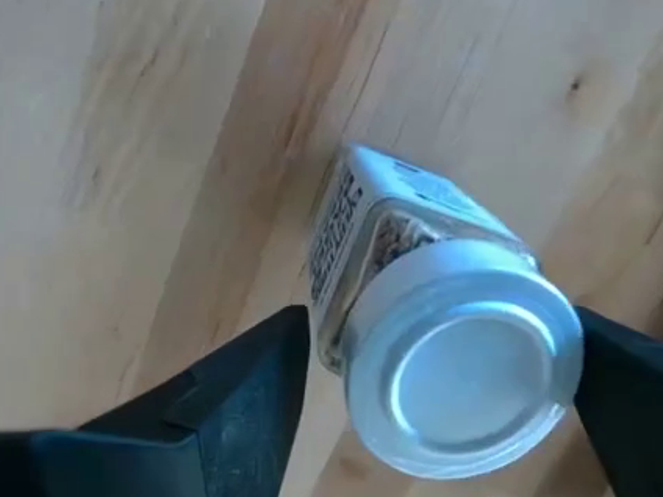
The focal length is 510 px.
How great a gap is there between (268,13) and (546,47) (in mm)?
96

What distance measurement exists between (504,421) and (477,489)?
178 millimetres

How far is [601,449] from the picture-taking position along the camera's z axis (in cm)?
8.5

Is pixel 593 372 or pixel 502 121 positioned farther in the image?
pixel 502 121

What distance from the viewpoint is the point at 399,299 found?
8.3cm

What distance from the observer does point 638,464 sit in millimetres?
74

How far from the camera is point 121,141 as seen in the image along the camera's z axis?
174mm

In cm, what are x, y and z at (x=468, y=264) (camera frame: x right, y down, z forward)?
(2.3, 0.3, 8.2)

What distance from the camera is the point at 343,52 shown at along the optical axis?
0.168 metres

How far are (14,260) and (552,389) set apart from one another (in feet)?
0.585

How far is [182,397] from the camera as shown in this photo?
69 millimetres

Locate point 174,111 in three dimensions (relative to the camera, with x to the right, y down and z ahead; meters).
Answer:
(-0.051, -0.045, 0.172)

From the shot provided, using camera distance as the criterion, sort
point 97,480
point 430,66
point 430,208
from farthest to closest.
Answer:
point 430,66
point 430,208
point 97,480

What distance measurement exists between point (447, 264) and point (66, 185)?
14.4 centimetres

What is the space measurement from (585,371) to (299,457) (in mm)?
164

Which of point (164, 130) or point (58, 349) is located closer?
point (164, 130)

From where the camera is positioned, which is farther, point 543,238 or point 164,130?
point 543,238

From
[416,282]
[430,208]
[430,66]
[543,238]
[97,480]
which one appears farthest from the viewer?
[543,238]

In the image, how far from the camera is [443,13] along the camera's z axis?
16.5 centimetres

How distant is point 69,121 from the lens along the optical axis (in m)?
0.171

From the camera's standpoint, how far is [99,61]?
0.165m

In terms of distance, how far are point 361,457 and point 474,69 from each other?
17.0cm

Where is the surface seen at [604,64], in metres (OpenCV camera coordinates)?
(0.100, -0.067, 0.174)
